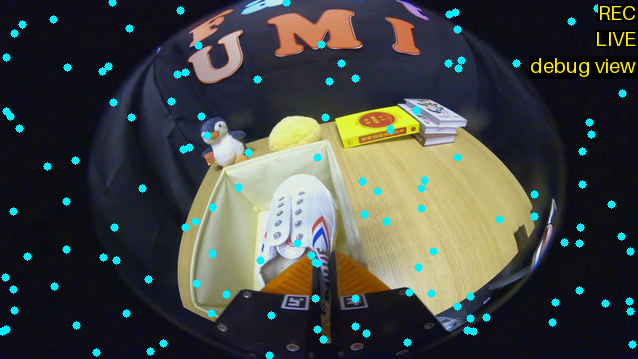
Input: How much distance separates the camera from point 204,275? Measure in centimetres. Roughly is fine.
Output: Approx. 14 centimeters.
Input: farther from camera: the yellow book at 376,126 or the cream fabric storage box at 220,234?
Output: The yellow book.
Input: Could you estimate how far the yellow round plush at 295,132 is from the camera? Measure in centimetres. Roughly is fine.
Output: Approx. 43 centimeters.
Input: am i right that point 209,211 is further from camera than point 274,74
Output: No.
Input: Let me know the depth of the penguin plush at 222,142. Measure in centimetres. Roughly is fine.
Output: Approx. 48 centimeters.
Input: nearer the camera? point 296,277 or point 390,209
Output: Point 296,277.
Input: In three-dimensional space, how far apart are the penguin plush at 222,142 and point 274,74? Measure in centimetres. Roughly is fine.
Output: Approx. 40 centimeters.
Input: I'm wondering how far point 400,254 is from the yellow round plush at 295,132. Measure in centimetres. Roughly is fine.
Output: Approx. 42 centimeters.
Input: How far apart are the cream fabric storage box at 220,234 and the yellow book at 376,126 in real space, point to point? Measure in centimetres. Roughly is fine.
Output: Approx. 51 centimeters.
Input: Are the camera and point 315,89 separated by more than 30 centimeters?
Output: Yes.
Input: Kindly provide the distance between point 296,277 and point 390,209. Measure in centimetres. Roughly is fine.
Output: Approx. 27 centimeters.
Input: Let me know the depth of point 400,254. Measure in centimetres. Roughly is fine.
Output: Approx. 24 centimeters.
